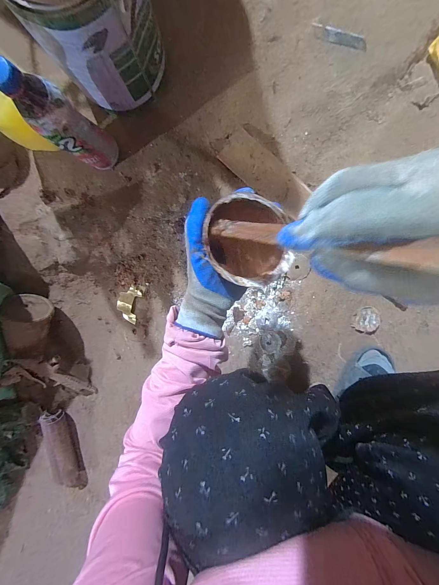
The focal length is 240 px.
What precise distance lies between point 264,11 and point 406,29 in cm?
25.7

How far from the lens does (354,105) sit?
47.0 cm

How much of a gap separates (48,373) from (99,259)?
26.2cm

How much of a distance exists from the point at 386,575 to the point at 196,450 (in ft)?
0.453

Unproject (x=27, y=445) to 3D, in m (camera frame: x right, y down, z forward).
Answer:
(-0.467, 0.372, 0.588)

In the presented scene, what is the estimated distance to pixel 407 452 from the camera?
0.222m

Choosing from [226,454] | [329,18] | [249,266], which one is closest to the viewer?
[226,454]

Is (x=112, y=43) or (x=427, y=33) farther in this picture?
(x=427, y=33)

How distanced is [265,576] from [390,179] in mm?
246

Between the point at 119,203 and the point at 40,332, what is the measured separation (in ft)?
1.028

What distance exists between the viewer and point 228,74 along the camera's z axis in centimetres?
44.3

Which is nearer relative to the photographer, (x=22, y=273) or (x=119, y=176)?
(x=119, y=176)

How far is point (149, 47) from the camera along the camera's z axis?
13.82 inches

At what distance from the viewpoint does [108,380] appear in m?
0.566

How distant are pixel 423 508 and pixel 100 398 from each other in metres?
0.588

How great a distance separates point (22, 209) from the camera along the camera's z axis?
0.474 meters

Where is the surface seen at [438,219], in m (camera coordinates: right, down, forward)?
(0.094, -0.031, 0.104)

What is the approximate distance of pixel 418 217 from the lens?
10.5cm

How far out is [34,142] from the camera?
414mm

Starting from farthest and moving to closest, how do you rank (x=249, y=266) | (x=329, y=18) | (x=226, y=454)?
(x=329, y=18)
(x=249, y=266)
(x=226, y=454)

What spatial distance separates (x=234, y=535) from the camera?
0.512 ft

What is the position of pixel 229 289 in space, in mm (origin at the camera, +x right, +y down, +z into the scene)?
(13, -4, 306)
